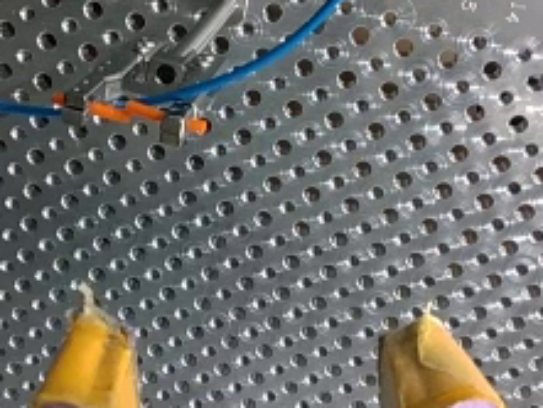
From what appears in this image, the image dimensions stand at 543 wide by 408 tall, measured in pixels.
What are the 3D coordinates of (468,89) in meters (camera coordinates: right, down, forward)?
(0.088, -0.051, 0.338)

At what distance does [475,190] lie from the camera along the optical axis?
35.7cm

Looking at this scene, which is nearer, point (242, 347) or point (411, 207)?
point (411, 207)

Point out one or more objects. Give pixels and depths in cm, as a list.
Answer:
- clip (136, 106): 18.7 cm

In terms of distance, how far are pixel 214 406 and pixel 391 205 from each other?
165 millimetres

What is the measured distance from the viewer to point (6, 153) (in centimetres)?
37.5

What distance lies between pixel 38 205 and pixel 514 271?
247mm

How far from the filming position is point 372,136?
35.3 cm

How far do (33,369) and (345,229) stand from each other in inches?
8.17

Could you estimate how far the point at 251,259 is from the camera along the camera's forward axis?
0.39m

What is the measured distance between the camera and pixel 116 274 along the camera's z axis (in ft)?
1.31

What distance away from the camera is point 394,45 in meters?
0.33

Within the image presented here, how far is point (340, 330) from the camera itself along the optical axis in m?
0.40

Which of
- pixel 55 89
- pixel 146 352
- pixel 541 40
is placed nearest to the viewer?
pixel 541 40

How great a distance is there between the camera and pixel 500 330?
0.39 m

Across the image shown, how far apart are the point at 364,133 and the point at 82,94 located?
18.5cm

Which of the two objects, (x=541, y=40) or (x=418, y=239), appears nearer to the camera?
(x=541, y=40)

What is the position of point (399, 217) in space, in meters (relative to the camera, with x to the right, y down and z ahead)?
(0.063, 0.007, 0.368)
